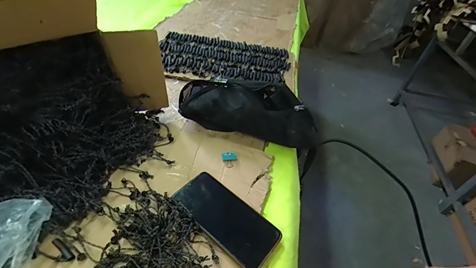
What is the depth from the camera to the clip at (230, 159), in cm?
45.4
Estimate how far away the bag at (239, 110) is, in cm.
49.4
